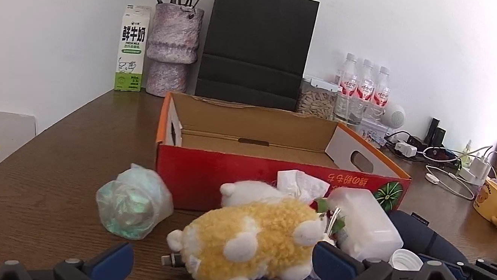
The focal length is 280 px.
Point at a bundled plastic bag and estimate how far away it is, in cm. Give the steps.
Position in the image: (136, 201)
Edge pixels: (115, 179), (152, 229)
Apparent size = sqrt((152 - 115)^2 + (229 - 179)^2) = 62 px
True size: about 5.3 cm
Depth = focal length * true size / apparent size = 280 * 5.3 / 62 = 23.9 cm
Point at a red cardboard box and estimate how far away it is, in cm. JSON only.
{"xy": [209, 142], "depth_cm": 47.3}
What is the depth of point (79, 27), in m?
0.695
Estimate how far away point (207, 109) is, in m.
0.472
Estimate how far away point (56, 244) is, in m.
0.210
